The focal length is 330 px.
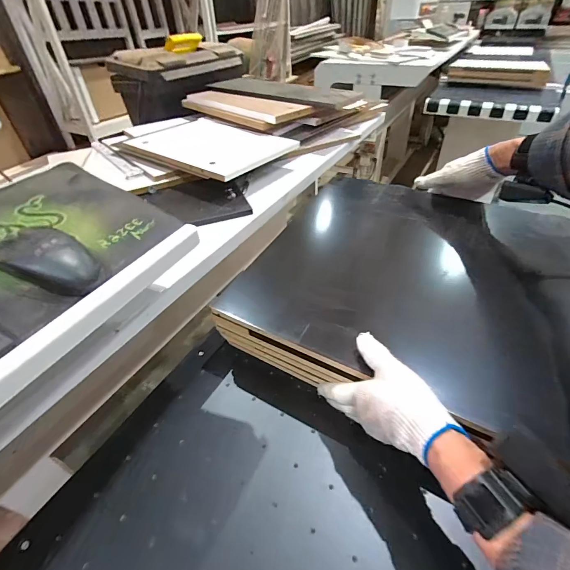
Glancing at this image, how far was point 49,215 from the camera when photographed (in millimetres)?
391

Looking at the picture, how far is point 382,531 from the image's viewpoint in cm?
37.3

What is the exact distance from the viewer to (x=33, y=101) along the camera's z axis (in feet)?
5.111

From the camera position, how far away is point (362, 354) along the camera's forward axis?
15.65 inches

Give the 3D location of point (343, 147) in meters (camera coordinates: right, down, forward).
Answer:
(0.160, -0.372, 0.874)

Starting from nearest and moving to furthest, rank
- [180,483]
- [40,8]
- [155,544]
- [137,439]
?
[155,544] → [180,483] → [137,439] → [40,8]

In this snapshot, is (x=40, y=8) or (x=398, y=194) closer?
(x=398, y=194)

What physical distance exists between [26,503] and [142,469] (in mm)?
496

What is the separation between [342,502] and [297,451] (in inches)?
3.14

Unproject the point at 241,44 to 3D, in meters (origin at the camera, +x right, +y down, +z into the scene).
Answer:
(-0.209, -1.165, 1.562)

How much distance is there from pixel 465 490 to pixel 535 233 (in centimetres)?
48.4

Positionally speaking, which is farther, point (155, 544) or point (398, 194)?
point (398, 194)

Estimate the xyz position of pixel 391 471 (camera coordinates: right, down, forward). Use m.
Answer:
(0.136, 0.237, 0.418)

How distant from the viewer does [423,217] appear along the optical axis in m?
0.621

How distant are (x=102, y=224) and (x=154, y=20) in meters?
2.398

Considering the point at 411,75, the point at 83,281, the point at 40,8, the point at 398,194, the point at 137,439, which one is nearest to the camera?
the point at 83,281

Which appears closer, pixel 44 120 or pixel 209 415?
pixel 209 415

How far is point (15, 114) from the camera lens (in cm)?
155.7

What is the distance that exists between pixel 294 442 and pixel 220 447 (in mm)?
101

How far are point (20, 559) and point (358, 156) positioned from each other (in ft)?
7.933

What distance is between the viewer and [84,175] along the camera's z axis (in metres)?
0.449

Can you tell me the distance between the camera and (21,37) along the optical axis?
157.9 cm

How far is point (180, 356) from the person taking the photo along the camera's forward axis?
5.750 feet
